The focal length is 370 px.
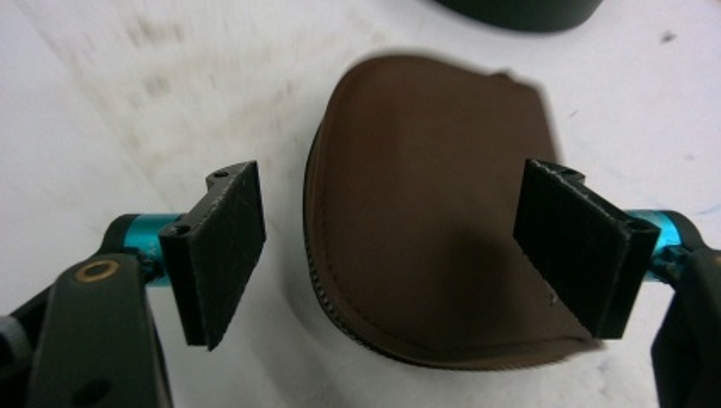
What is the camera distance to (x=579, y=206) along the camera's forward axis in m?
0.081

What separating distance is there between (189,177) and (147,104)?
0.123 ft

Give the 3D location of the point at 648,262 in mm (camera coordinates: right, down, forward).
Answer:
(56, 11, 71)

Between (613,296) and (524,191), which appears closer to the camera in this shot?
(613,296)

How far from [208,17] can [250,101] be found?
0.052 meters

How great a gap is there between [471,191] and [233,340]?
81 millimetres

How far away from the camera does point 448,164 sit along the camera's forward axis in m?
0.103

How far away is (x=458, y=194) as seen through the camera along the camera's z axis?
0.326 ft

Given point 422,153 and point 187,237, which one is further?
point 422,153

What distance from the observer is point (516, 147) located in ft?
0.381

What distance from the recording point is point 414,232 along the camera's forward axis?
0.343 feet

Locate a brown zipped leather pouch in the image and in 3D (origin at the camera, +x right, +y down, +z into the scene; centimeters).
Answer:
(425, 204), at (1.7, 0.0, 9.7)

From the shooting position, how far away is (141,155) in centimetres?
13.0

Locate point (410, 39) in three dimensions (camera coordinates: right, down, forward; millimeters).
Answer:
(25, -81, 183)

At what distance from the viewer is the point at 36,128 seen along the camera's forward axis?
128mm

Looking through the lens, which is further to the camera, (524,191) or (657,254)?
(524,191)

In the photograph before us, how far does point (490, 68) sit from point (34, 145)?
0.192 meters

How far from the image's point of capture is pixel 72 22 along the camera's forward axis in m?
0.152
